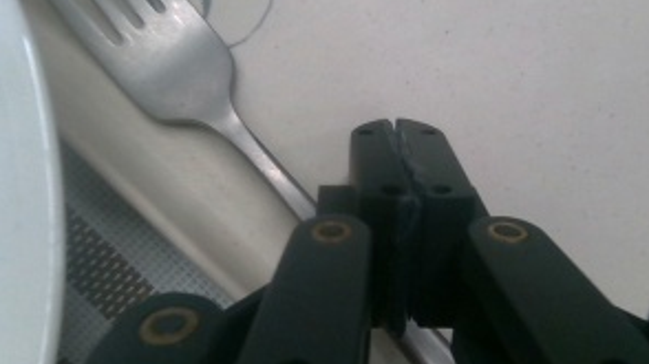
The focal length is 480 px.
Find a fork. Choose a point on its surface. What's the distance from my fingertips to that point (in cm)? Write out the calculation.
Where the fingertips would meet: pixel (381, 186), depth: about 10.8 cm
Fork: pixel (155, 47), depth: about 10.6 cm
Forward = object depth - fingertip depth = 10.6 - 10.8 = -0.2 cm
Right of the fingertips: about -5.0 cm
Down from the fingertips: about -3.1 cm
Straight-line distance = sqrt(forward^2 + right^2 + down^2) = sqrt((-0.2)^2 + (-5.0)^2 + (-3.1)^2) = 5.9 cm
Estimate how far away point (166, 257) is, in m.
0.107
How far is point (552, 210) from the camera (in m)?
0.118
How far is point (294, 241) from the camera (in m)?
0.077
